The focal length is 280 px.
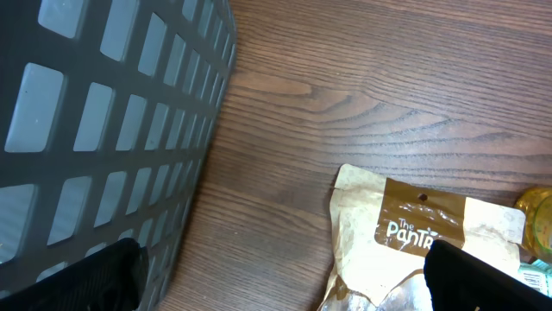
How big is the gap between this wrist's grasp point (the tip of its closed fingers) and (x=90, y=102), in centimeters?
8.9

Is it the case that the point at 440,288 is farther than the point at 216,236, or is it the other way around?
the point at 216,236

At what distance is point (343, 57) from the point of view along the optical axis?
27.3 centimetres

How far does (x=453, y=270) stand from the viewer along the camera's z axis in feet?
0.260

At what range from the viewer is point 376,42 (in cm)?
26.8

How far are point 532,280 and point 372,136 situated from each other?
0.575 ft

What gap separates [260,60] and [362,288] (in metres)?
0.233

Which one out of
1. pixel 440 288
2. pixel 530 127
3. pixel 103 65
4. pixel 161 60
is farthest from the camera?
pixel 530 127

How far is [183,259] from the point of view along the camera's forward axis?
0.299 metres

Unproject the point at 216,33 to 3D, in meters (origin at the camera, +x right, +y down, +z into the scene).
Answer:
(-0.045, -0.093, 0.210)

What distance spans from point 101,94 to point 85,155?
2.5cm

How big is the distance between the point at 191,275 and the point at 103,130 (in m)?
0.227

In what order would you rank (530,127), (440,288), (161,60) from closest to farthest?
1. (440,288)
2. (161,60)
3. (530,127)

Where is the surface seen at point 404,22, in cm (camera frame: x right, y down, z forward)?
(12.1, -12.8, 26.4)

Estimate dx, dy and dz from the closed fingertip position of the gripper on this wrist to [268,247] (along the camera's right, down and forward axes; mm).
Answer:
(-8, 59, 190)

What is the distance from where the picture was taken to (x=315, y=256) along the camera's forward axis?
0.278m

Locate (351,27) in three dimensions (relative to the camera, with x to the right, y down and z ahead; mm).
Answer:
(72, -126, 271)

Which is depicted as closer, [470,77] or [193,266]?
[470,77]

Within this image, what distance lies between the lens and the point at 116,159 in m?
0.133

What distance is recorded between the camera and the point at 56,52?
0.086 meters

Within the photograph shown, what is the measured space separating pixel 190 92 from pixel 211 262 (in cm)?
18.4

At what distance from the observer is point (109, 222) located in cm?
14.3

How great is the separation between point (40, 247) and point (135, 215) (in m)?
0.066

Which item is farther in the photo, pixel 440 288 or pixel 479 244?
pixel 479 244

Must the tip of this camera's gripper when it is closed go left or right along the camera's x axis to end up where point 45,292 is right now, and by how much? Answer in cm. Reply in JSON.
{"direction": "left", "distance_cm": 4.9}

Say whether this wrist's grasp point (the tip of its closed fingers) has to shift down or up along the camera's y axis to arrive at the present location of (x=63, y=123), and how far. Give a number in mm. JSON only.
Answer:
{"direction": "up", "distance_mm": 45}

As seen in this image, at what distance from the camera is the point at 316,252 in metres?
0.278
